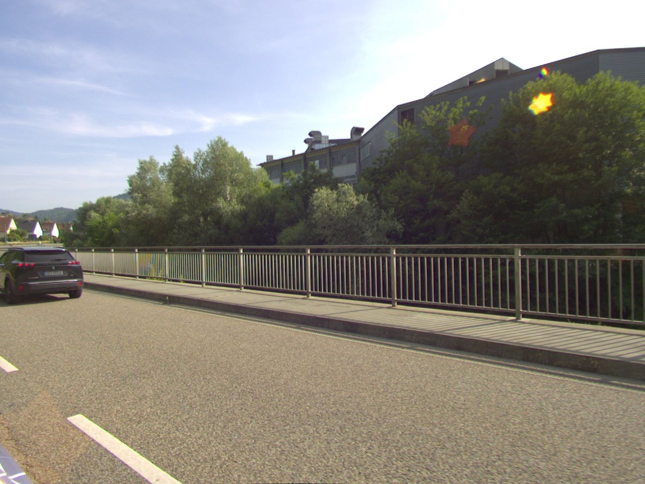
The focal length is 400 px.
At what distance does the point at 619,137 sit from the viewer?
28873mm

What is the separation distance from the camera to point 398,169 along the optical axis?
35.0 metres

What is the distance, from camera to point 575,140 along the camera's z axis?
79.7 ft

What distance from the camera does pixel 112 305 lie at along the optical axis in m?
10.4

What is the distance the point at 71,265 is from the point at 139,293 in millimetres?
2263

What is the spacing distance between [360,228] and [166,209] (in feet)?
108

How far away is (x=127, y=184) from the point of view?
51.7m

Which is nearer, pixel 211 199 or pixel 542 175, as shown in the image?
pixel 542 175

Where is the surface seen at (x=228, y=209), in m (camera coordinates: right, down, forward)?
(-9.37, -3.18, 39.45)

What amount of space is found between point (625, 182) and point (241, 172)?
1290 inches

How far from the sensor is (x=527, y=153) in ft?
91.4

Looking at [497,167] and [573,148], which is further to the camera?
[497,167]

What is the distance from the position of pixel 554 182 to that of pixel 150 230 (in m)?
43.5

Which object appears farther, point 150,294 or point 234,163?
point 234,163

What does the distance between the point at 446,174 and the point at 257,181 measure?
21036 mm

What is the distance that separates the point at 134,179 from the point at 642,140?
48.9 meters

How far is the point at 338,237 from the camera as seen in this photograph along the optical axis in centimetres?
2853

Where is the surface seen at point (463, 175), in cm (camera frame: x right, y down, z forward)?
(1179, -543, 3441)

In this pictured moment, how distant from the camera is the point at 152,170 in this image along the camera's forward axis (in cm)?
4996

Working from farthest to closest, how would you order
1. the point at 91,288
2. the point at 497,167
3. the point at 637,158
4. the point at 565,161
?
1. the point at 497,167
2. the point at 565,161
3. the point at 637,158
4. the point at 91,288

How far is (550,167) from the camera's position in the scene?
24.6 meters

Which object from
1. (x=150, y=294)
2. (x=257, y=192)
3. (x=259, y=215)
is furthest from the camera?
(x=257, y=192)

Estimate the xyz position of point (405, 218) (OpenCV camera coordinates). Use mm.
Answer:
(6116, -1740, 30254)
